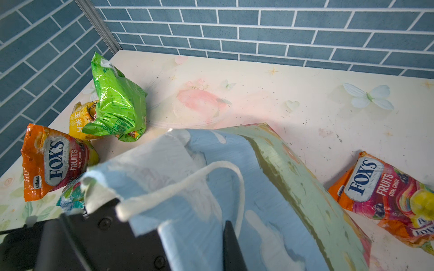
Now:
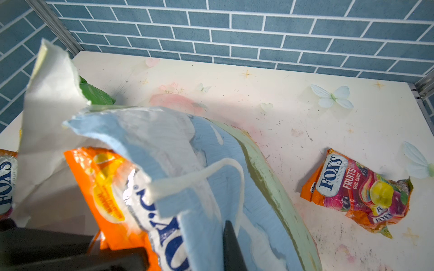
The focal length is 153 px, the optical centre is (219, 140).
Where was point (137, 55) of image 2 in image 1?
[168, 53]
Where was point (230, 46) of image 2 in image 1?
[258, 43]
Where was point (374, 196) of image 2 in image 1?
[415, 205]
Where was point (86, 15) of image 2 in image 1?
[126, 17]
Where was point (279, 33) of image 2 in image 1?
[311, 28]
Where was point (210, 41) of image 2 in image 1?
[237, 39]
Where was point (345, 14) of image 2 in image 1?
[390, 5]
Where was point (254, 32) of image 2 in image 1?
[283, 28]
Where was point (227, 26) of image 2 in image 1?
[255, 23]
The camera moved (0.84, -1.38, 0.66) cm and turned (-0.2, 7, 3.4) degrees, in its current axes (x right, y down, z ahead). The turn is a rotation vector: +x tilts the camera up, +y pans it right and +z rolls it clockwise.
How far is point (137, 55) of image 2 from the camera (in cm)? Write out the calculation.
Match in image 1: (168, 53)
Lens distortion: small, but non-square pixels can throw off triangulation
Depth: about 59.0 cm
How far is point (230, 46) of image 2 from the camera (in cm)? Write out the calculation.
Match in image 1: (258, 43)
Lens distortion: small, but non-square pixels can throw off triangulation
Depth: about 48.5 cm
